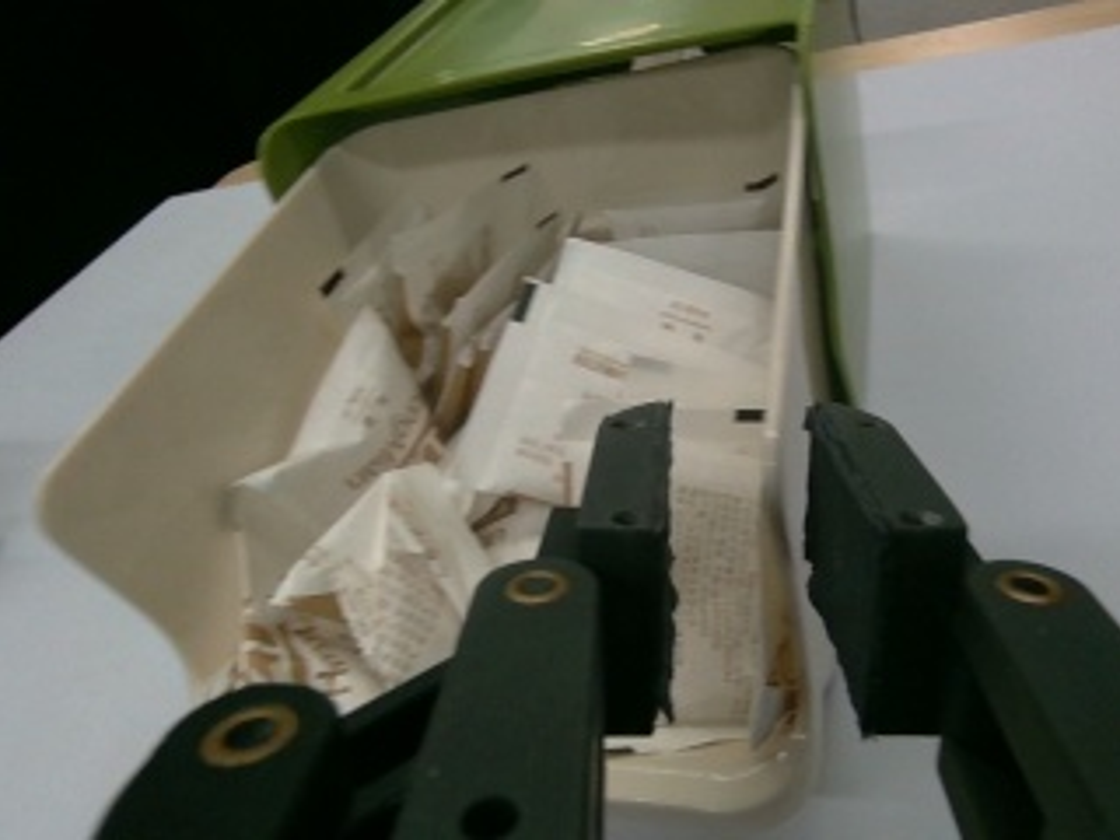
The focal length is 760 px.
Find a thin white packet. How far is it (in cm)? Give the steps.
Position in the image: (362, 428)
Opposite edges: (237, 523), (408, 373)
Apparent size = sqrt((408 - 237)**2 + (523 - 373)**2) = 227 px
True size ~ 5.5 cm
Depth = focal length * true size / apparent size = 760 * 5.5 / 227 = 18.4 cm
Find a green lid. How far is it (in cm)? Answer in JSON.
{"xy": [460, 43], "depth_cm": 21.7}
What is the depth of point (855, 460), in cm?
8.7
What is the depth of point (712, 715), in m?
0.15
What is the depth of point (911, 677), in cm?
7.8
